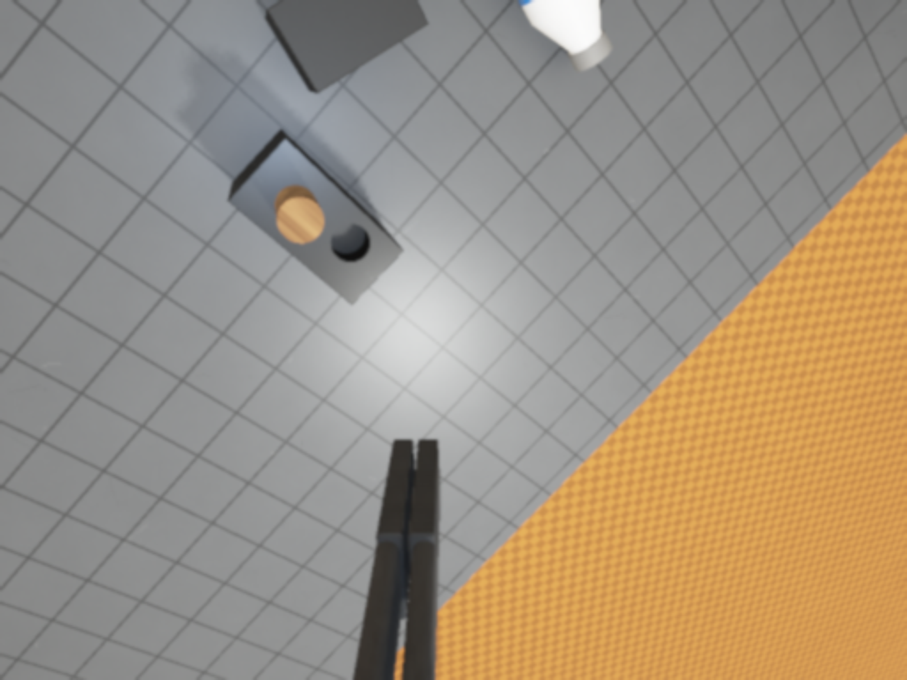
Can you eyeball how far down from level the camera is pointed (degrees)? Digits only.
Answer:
61
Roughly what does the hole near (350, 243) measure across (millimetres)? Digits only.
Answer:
26
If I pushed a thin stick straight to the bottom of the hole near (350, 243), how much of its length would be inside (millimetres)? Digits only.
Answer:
24
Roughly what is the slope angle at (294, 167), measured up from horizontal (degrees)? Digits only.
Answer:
0
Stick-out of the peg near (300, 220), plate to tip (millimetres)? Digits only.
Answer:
43
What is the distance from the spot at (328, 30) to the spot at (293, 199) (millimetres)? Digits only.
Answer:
107
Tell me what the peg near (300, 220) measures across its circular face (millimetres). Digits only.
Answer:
26
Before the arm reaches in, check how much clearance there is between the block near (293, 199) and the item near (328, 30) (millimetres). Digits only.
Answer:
33
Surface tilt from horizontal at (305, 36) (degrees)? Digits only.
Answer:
0
